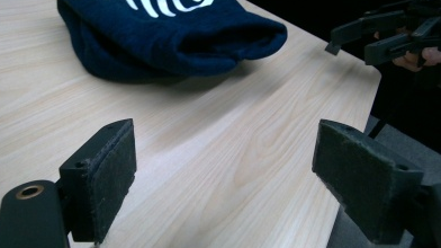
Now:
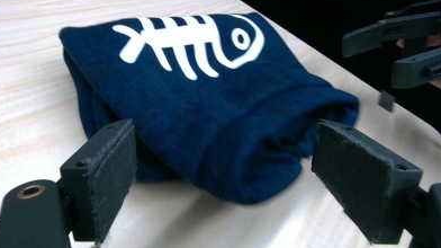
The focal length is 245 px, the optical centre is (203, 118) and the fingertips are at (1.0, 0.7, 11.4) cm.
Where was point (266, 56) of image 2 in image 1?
[215, 5]
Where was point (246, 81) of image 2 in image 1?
[195, 15]
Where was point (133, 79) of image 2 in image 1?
[107, 7]
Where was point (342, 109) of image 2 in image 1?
[274, 34]
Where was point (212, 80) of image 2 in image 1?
[170, 18]
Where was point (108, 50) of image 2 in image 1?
out of view
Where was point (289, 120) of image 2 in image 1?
[221, 29]
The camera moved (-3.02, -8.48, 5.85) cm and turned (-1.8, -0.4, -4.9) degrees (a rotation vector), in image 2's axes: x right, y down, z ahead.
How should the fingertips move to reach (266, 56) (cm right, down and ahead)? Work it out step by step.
Match in image 1: (215, 5)
Lens distortion: small
Without the rotation = (215, 5) rotated by (1.8, 0.4, 4.9) degrees = (227, -3)
Disparity in y = -3 - 56 = -59 px
Pixels from centre = -3 - 118 = -121 px
Depth = (focal length * move down - pixels from centre * move ahead) / disparity = (245 * (-8.48) - (-121) * 5.85) / (-59) = (-2077.6 - (-707.85)) / (-59) = -1369.75 / (-59) = 23.2 cm
Right of the camera = (x - centre x) * depth / focal length = (266 - 203) * 23.2 / 245 = 6.0 cm
Down from the camera = (y - centre y) * depth / focal length = (56 - 118) * 23.2 / 245 = -5.9 cm
From the fingertips = (right, down, depth) - fingertips = (6.0, -5.9, 23.2) - (1.0, 0.7, 11.4) = (5.0, -6.6, 11.8) cm
Would the fingertips close on that exact spot? no
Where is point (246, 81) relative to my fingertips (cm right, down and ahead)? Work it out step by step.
Match in image 1: (195, 15)
Lens distortion: small
Without the rotation = (195, 15) rotated by (1.8, 0.4, 4.9) degrees = (206, 6)
Disparity in y = 6 - 81 = -75 px
Pixels from centre = 6 - 118 = -112 px
Depth = (focal length * move down - pixels from centre * move ahead) / disparity = (245 * (-8.48) - (-112) * 5.85) / (-75) = (-2077.6 - (-655.2)) / (-75) = -1422.4 / (-75) = 19.0 cm
Right of the camera = (x - centre x) * depth / focal length = (246 - 203) * 19.0 / 245 = 3.3 cm
Down from the camera = (y - centre y) * depth / focal length = (81 - 118) * 19.0 / 245 = -2.9 cm
From the fingertips = (right, down, depth) - fingertips = (3.3, -2.9, 19.0) - (1.0, 0.7, 11.4) = (2.3, -3.6, 7.6) cm
Would the fingertips close on that exact spot? no
